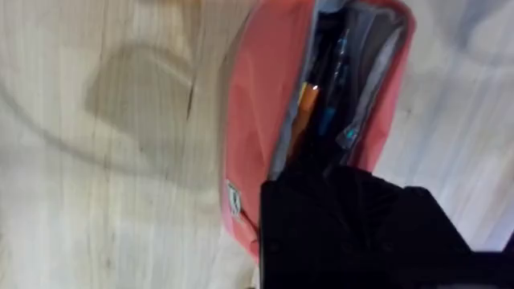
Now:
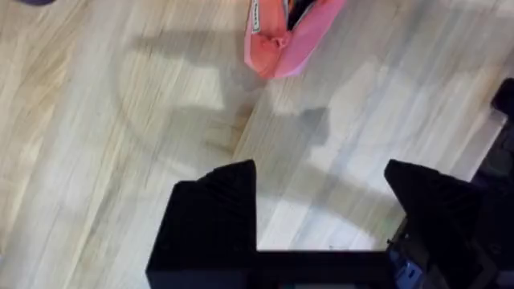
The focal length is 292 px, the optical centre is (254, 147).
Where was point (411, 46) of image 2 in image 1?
[430, 147]
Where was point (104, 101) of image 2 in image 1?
out of view
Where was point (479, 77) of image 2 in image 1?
[511, 150]
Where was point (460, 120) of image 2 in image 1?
[491, 198]
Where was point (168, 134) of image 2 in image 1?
out of view
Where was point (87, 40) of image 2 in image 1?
[19, 280]
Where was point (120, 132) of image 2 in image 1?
out of view
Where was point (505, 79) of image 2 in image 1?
out of view
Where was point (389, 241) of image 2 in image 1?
out of view
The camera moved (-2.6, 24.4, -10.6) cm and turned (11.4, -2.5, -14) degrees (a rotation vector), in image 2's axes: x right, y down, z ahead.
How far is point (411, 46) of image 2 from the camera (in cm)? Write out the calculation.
Match in image 1: (430, 147)
Lens distortion: small
Without the rotation = (430, 147) rotated by (-11.4, 2.5, 14) degrees = (442, 254)
Shift in y = 254 - 46 = 208 px
Pixels from centre = 254 - 147 = 107 px
Depth = (focal length * move down - pixels from centre * move ahead) / shift = (292 * 24.4 - 107 * (-10.6)) / 208 = (7124.8 - (-1134.2)) / 208 = 8259 / 208 = 39.7 cm
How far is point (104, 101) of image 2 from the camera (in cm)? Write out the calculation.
Match in image 1: out of view, so can't triangulate
Depth: about 37.0 cm
